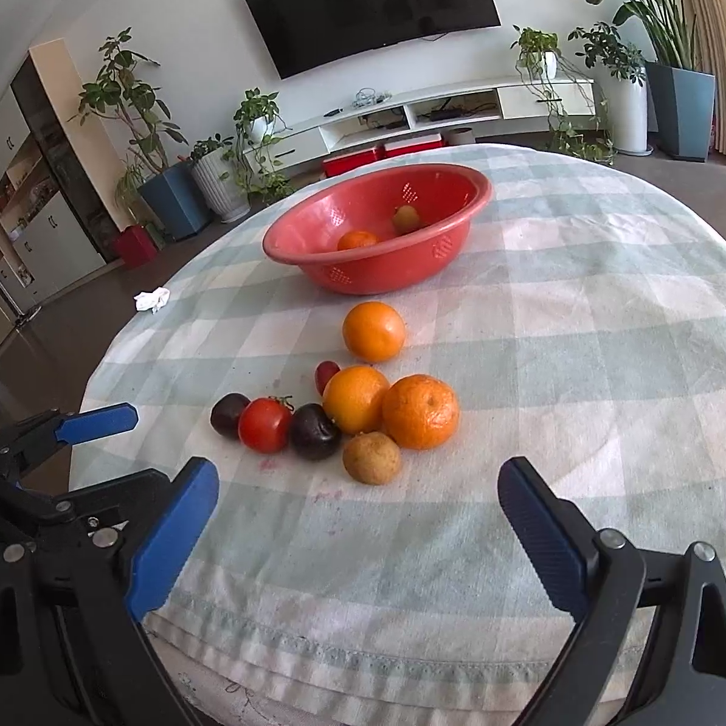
Q: With y measured downward from the top of the image, whose center has the lower y number, the red tomato seen at (264, 424) or the crumpled white tissue?
A: the crumpled white tissue
Q: In a mirrored, selfie-style preview of this shot, which way from the brownish fruit seen at (370, 457) is the crumpled white tissue: left or right?
A: right
Q: For the crumpled white tissue to come early in a sideways sweep across the picture, which side should the sweep start on, left or right?
A: left
Q: With equal real widths, which would appear wider in the image: the red tomato seen at (264, 424) or the crumpled white tissue?
A: the red tomato
